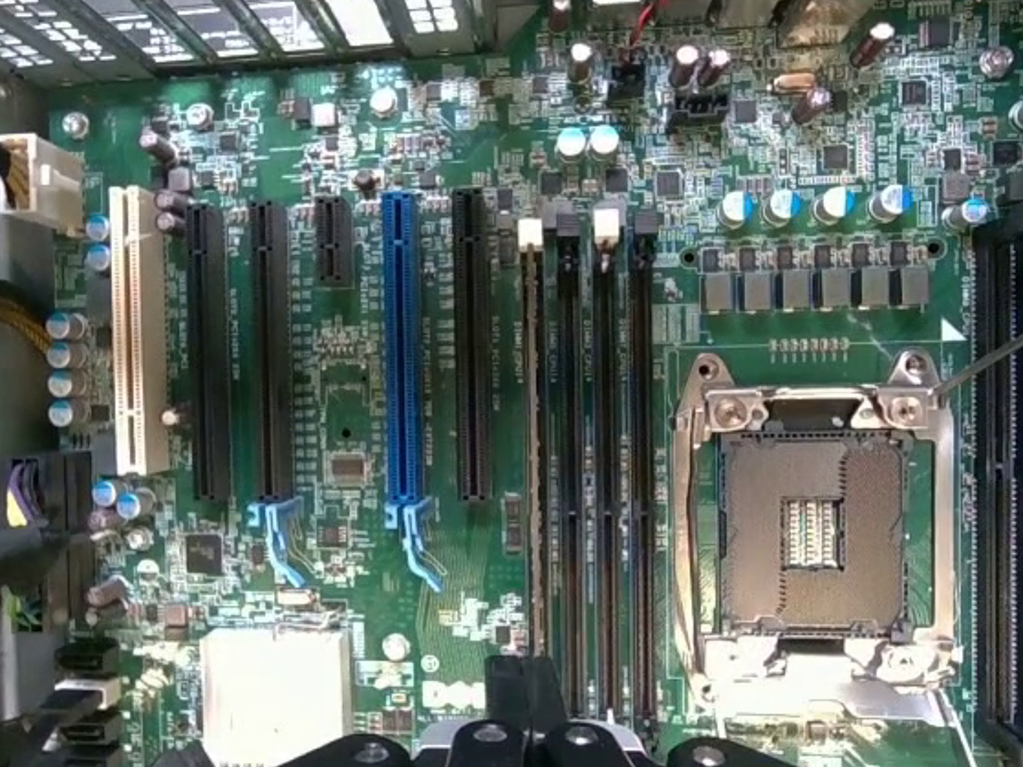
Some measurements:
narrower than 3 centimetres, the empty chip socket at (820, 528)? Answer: no
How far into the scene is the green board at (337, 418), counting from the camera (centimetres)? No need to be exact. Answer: Estimated at 22 centimetres.
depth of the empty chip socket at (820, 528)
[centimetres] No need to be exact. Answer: 20 centimetres, roughly.
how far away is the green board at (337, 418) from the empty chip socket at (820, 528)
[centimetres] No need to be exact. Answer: 15 centimetres or so.
